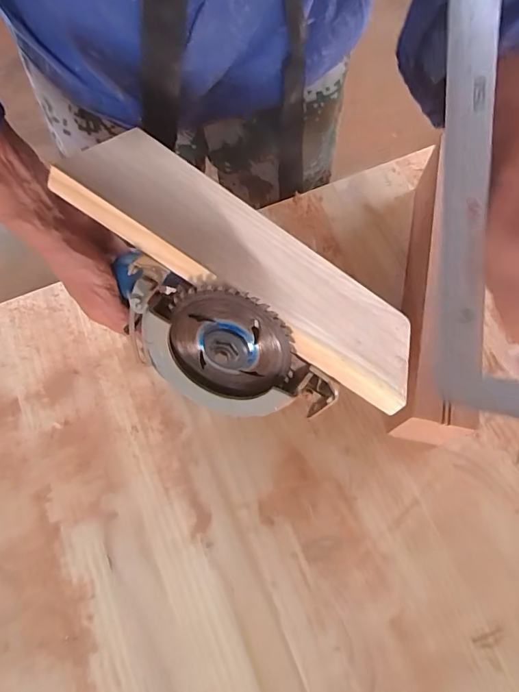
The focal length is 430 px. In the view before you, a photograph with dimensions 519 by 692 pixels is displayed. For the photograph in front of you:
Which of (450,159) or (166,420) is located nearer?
(450,159)

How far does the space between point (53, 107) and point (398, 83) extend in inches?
49.36

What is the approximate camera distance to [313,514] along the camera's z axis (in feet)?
1.371

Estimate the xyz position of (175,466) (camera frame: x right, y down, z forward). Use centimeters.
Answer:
(-8.4, 12.0, 43.5)

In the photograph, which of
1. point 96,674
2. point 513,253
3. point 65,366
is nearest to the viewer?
point 513,253

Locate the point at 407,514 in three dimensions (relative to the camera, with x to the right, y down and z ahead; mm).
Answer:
(142, 162, 419)

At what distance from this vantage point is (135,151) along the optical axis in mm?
350

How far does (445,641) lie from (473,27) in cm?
44.7

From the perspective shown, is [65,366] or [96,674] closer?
[96,674]

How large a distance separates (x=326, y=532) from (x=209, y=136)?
17.49 inches

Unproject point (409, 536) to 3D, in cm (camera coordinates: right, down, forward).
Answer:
(14.2, 18.0, 41.1)

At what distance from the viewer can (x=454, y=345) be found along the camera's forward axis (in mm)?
230

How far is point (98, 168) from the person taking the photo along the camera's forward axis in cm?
31.2

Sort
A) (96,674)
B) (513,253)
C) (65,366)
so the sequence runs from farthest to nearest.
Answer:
(65,366), (96,674), (513,253)

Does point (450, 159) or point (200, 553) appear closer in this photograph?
point (450, 159)

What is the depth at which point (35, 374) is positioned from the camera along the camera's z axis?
1.538 feet

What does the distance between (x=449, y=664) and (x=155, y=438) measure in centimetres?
33.2

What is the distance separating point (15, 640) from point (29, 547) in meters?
0.074

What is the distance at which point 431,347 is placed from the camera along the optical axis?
384mm

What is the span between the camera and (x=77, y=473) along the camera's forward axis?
43.1 centimetres

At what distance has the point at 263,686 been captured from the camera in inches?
14.53

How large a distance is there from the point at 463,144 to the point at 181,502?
373mm

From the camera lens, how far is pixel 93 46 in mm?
362
